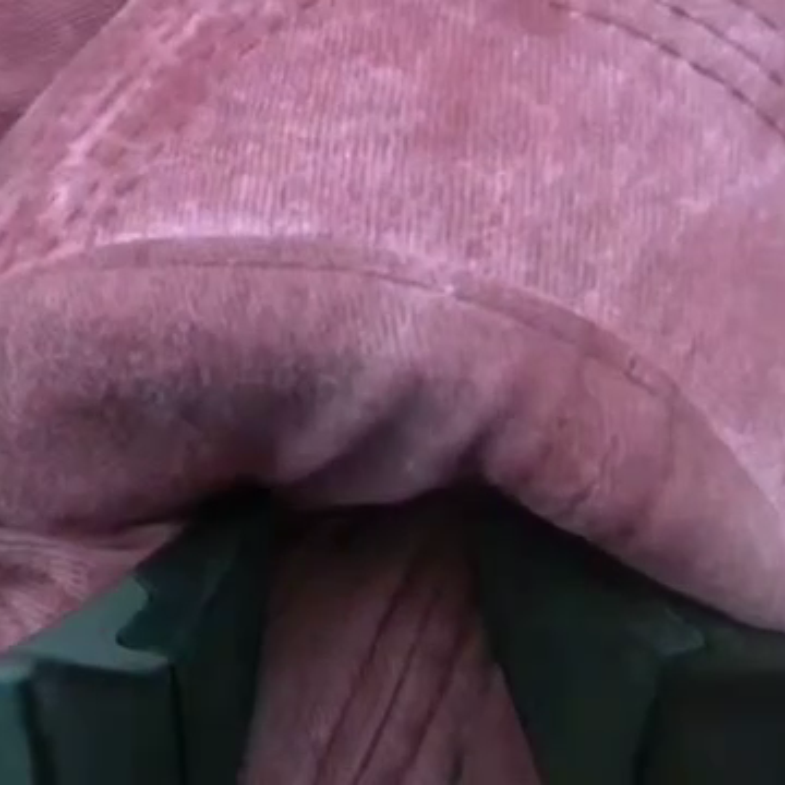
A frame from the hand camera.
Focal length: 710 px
Query: From the camera's perspective on the wrist, up or down to point at the dark hat near (369, 284)?
Result: up
